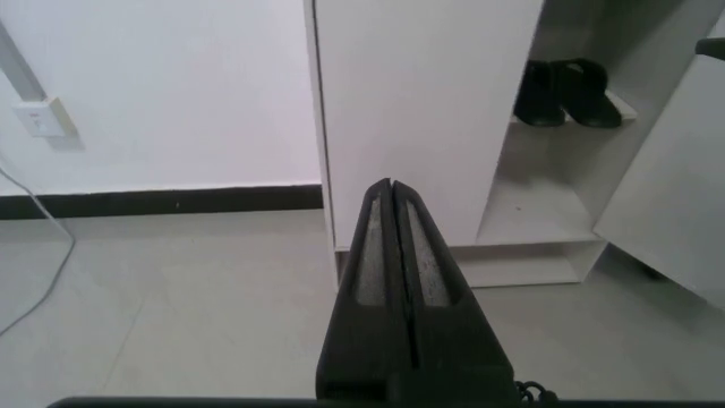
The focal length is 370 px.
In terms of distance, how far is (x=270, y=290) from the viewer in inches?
30.38

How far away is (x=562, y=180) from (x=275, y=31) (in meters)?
0.651

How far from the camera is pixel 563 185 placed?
770 millimetres

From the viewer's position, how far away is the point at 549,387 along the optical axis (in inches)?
23.96

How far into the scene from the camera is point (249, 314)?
73.2 cm

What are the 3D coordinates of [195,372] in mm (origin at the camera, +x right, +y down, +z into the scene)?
(-285, 287, 648)

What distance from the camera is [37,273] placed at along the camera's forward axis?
0.805 m

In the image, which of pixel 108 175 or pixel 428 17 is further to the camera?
pixel 108 175

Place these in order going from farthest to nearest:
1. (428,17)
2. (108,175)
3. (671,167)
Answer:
(108,175), (671,167), (428,17)

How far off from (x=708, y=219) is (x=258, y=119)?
799mm

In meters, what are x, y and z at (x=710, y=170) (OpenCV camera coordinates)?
(0.498, -0.054, 0.514)

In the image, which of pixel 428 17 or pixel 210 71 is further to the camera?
pixel 210 71

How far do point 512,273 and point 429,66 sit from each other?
512 mm

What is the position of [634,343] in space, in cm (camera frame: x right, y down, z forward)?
(52.4, 25.5, 68.9)

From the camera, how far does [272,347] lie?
0.684m

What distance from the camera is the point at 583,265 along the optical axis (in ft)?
2.467

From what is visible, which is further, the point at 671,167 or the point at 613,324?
the point at 613,324

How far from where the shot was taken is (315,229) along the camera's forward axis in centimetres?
89.4

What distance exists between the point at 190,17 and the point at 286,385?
0.675 metres

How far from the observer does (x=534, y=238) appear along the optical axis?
2.230ft

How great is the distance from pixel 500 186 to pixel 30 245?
1073mm

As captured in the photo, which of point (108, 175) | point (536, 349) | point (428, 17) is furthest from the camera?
point (108, 175)

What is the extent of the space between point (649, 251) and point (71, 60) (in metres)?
1.096
